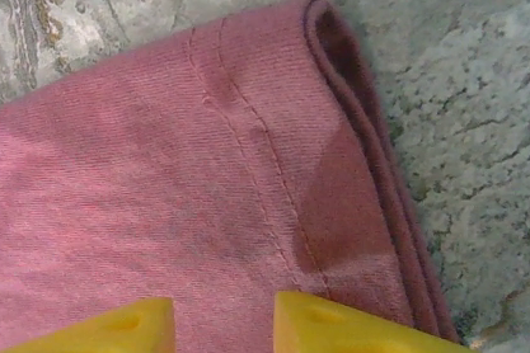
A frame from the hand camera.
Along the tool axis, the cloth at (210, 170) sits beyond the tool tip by 1.2 cm.
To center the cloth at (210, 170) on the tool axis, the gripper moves 0.3 cm to the left and 2.5 cm up.
